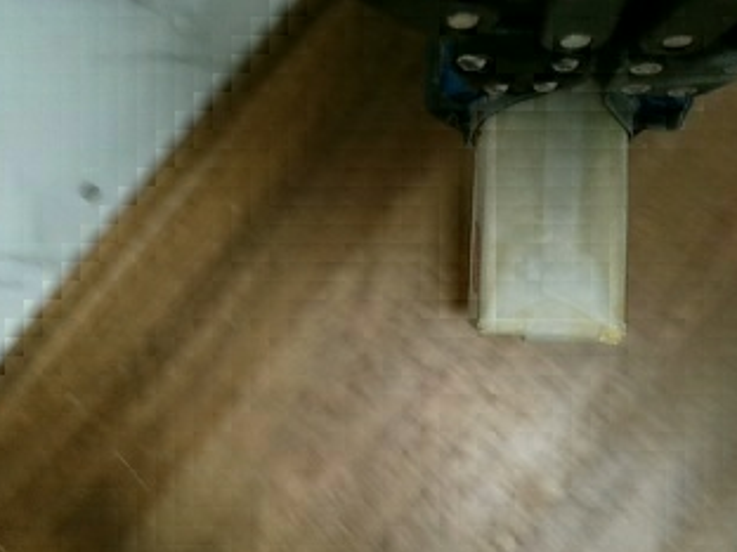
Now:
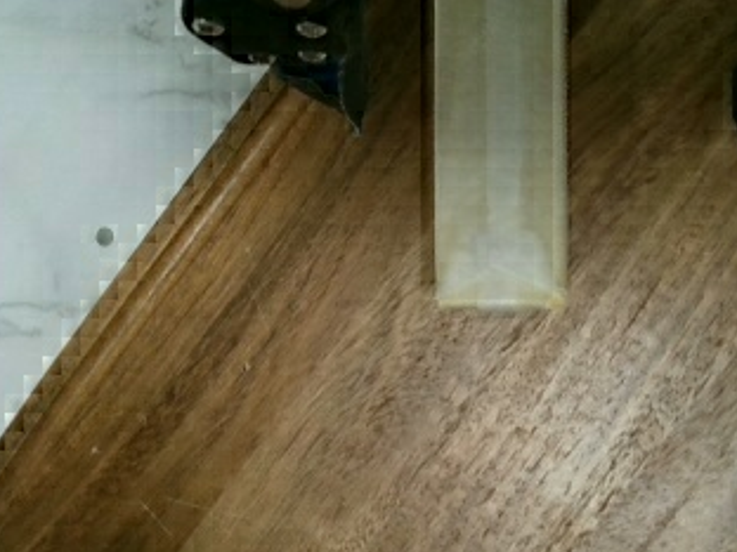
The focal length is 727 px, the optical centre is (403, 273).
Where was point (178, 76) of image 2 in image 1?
[166, 39]
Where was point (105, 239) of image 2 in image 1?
[88, 194]
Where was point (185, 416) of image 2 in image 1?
[166, 368]
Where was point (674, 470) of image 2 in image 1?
[633, 442]
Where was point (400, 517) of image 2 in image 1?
[373, 475]
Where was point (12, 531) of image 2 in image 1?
out of view
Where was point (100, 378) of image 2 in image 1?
[80, 329]
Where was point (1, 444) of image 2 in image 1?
out of view
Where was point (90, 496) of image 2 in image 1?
[66, 445]
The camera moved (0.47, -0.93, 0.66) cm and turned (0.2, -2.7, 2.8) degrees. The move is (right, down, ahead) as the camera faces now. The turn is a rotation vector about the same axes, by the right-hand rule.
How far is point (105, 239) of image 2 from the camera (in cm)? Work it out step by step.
In image 1: (88, 194)
Lens distortion: small
With the camera's turn undone = (88, 194) rotated by (-0.2, 2.7, -2.8) degrees = (125, 212)
Parallax in y = 212 − 239 = -27 px
Pixels from centre = 212 − 273 = -61 px
Depth = (focal length × move down − pixels from centre × move ahead) ÷ parallax = (727 × (-0.93) − (-61) × 0.66) ÷ (-27) = (-676.11 − (-40.26)) ÷ (-27) = -635.85 ÷ (-27) = 23.6 cm
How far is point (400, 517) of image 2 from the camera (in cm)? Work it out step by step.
In image 1: (373, 475)
Lens distortion: small
With the camera's turn undone = (373, 475) rotated by (-0.2, 2.7, -2.8) degrees = (417, 478)
Parallax in y = 478 − 517 = -39 px
Pixels from centre = 478 − 273 = 205 px
Depth = (focal length × move down − pixels from centre × move ahead) ÷ parallax = (727 × (-0.93) − 205 × 0.66) ÷ (-39) = (-676.11 − 135.3) ÷ (-39) = -811.41 ÷ (-39) = 20.8 cm
